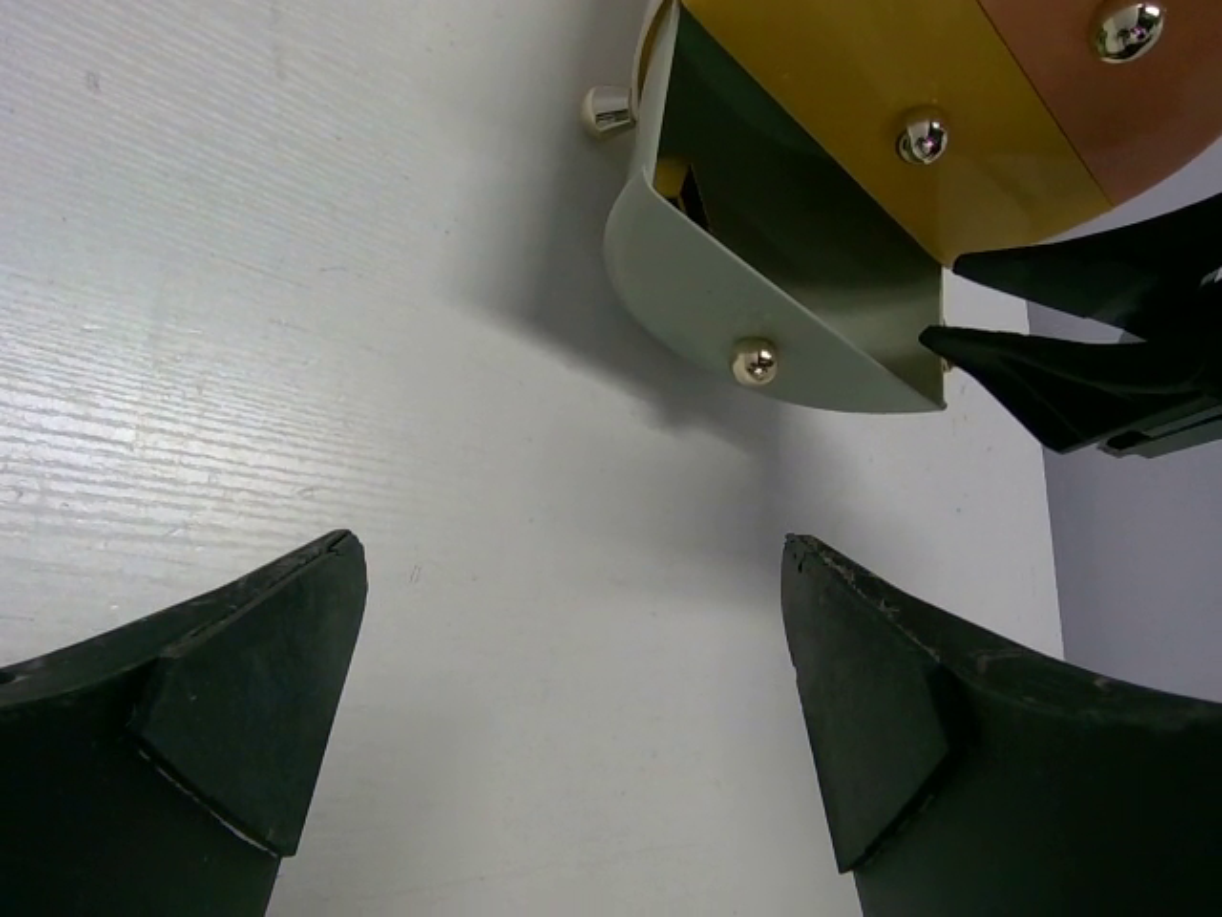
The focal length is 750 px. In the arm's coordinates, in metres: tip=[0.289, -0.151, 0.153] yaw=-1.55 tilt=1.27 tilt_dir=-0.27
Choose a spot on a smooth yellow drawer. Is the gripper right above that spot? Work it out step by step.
Smooth yellow drawer: at (850, 65)
Going straight down, the gripper lands at: (299, 596)
Gap right in the image ≈ 0.137 m
Gap up in the image ≈ 0.205 m
Image right, in the arm's axes = (cos(yaw), sin(yaw)) = (cos(-1.55), sin(-1.55)) = (0.021, -1.000)
Image up, in the arm's axes = (-sin(yaw), cos(yaw)) = (1.000, 0.021)
Move = gap right × image right + gap up × image up = 0.137 × (0.021, -1.000) + 0.205 × (1.000, 0.021) = (0.208, -0.133) m
Goal = tip + move = (0.289, -0.151) + (0.208, -0.133) = (0.497, -0.284) m
Length of the move = √(0.208² + (-0.133)²) = 0.247 m
Lined up (within 0.02 m)? 0.247 ≥ 0.02, so no
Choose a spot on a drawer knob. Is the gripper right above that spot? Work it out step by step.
Drawer knob: at (1127, 33)
Going straight down, the gripper lands at: (299, 596)
Gap right in the image ≈ 0.175 m
Gap up in the image ≈ 0.186 m
Image right, in the arm's axes = (cos(yaw), sin(yaw)) = (cos(-1.55), sin(-1.55)) = (0.021, -1.000)
Image up, in the arm's axes = (-sin(yaw), cos(yaw)) = (1.000, 0.021)
Move = gap right × image right + gap up × image up = 0.175 × (0.021, -1.000) + 0.186 × (1.000, 0.021) = (0.190, -0.171) m
Goal = tip + move = (0.289, -0.151) + (0.190, -0.171) = (0.479, -0.322) m
Length of the move = √(0.190² + (-0.171)²) = 0.256 m
Lined up (within 0.02 m)? 0.256 ≥ 0.02, so no
